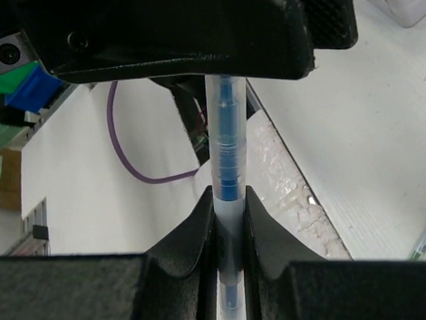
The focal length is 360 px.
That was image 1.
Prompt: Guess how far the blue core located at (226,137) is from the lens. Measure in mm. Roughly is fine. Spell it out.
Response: Ninety-one millimetres.

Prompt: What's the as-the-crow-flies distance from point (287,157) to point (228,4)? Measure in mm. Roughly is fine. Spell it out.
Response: Three hundred seventy-eight millimetres.

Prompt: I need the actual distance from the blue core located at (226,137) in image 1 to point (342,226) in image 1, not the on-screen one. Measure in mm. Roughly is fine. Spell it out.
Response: Three hundred ten millimetres.

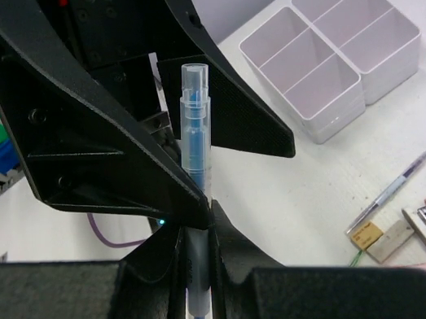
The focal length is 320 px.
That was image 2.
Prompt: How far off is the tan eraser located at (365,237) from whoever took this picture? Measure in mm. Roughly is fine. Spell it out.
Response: Three hundred eighty-eight millimetres.

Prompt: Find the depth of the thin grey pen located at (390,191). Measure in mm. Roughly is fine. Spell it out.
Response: Four hundred five millimetres.

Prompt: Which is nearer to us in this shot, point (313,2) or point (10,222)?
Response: Point (313,2).

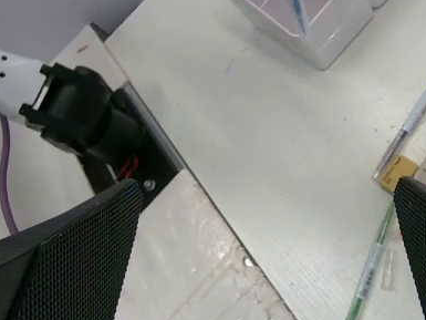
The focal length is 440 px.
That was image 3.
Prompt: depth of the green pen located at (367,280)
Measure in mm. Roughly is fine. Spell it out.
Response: Three hundred sixty-two millimetres.

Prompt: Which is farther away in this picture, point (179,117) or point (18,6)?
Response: Point (18,6).

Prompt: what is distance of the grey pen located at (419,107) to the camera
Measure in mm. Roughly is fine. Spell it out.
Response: Three hundred eighty-two millimetres.

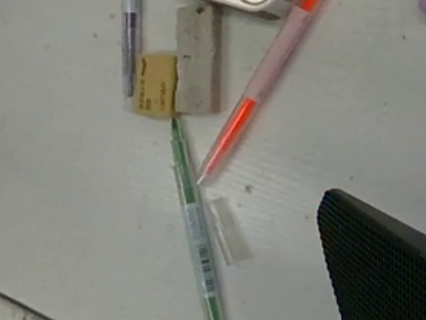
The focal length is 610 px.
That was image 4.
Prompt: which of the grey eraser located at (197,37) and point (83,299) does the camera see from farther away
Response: Point (83,299).

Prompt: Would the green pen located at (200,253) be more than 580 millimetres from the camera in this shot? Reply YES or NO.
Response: NO.

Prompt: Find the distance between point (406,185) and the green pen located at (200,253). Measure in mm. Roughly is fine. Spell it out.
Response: One hundred five millimetres.

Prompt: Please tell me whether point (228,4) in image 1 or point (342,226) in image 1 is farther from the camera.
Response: Point (342,226) in image 1.

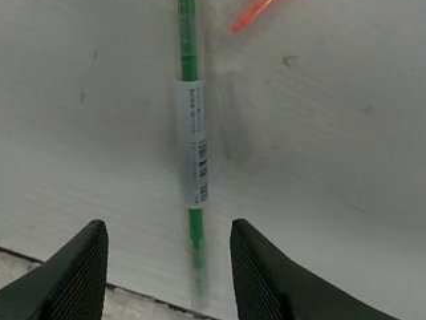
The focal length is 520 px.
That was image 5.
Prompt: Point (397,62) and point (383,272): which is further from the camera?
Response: Point (383,272).

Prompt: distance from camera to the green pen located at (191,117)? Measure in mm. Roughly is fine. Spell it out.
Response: One hundred seventy-six millimetres.

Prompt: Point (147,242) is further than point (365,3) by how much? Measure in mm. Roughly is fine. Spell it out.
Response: Forty-four millimetres.

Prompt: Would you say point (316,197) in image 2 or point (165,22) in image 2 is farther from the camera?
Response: Point (316,197) in image 2.

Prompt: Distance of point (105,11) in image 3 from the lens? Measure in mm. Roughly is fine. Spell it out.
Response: Seven hundred sixty-six millimetres.

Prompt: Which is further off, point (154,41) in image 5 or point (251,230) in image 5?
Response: Point (154,41) in image 5.

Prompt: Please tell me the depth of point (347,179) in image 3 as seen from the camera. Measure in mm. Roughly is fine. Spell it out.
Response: Four hundred seven millimetres.

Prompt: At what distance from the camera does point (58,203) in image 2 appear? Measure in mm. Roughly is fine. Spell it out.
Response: One hundred thirty-four millimetres.

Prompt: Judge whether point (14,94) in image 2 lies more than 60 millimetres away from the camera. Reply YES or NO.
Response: YES.

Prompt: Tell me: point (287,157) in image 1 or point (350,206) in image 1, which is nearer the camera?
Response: Point (350,206) in image 1.

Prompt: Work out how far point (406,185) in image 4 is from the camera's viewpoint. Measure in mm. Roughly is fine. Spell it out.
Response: Two hundred seventy-four millimetres.

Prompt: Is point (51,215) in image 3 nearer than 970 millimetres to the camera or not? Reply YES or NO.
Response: YES.

